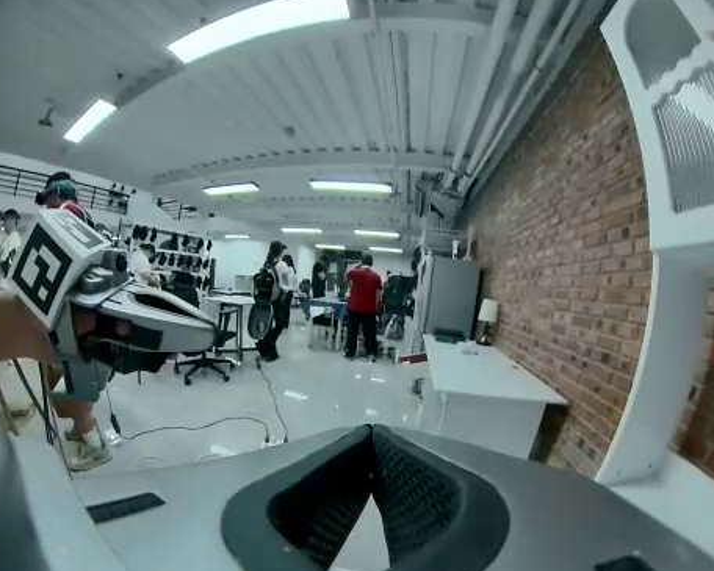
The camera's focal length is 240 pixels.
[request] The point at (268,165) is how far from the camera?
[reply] 327.8 cm.
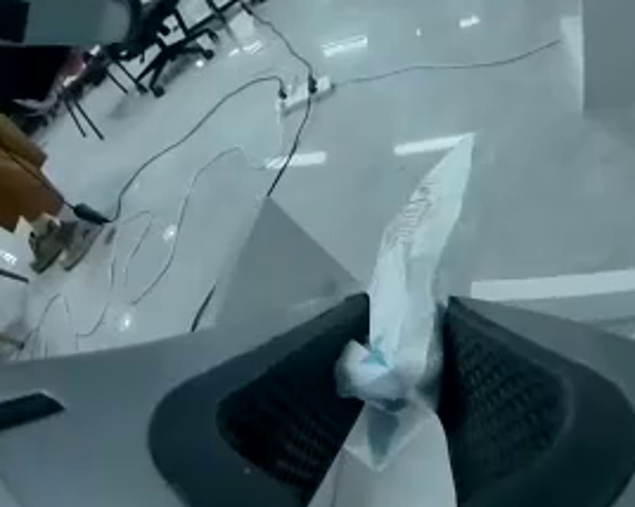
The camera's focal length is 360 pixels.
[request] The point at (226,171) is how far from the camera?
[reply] 124.2 cm.
